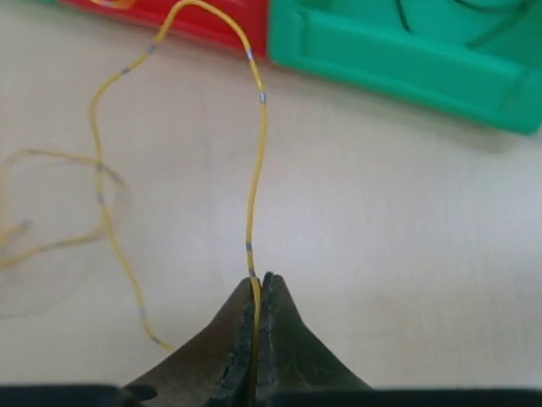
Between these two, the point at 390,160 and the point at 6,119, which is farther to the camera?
the point at 6,119

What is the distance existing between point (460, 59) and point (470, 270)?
9.4cm

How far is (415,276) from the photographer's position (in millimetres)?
254

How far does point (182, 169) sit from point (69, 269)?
81mm

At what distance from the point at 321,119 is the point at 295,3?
0.06m

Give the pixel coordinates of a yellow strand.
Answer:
[259, 160]

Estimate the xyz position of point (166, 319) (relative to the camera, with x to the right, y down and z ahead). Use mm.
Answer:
(-53, 59, 279)

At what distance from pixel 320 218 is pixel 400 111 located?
2.53 inches

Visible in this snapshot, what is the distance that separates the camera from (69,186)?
30.1 cm

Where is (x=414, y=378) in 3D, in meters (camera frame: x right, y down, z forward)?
(0.066, 0.080, 0.249)

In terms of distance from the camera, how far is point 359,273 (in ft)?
0.85

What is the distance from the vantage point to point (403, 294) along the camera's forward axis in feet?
0.83

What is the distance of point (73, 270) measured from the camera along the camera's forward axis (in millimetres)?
294

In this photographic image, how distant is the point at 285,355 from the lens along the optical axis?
0.09 metres

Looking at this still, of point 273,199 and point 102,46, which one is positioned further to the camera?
point 102,46

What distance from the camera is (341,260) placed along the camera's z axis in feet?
0.86

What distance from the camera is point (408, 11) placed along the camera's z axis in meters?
0.27
